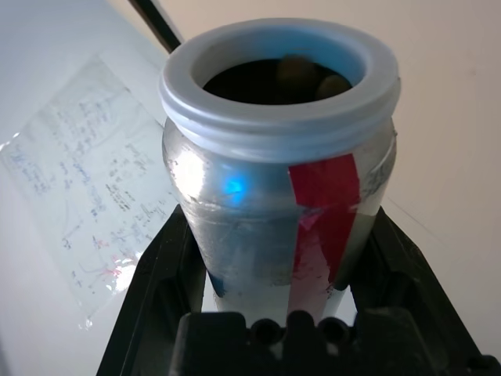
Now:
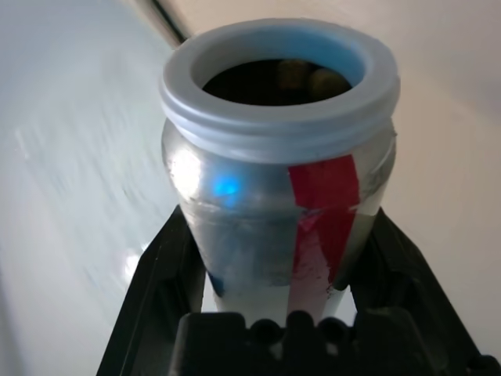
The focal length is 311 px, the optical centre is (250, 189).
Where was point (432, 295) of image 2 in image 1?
on the gripper
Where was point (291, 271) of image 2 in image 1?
on the gripper
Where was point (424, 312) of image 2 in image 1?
on the gripper
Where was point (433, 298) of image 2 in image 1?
on the gripper
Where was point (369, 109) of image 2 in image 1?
on the gripper
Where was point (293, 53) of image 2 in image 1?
moved
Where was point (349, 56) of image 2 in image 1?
on the gripper
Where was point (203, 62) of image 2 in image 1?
on the gripper
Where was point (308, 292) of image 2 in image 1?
on the gripper
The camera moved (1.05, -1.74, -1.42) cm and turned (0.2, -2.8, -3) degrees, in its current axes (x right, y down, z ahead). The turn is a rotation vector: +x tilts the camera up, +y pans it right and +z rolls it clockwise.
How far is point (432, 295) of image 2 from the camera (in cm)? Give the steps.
In image 1: it moves with the camera, so can't triangulate
Depth ~ 7.1 cm
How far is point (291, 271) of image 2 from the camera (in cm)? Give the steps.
In image 1: it moves with the camera, so can't triangulate
Depth ~ 7.4 cm
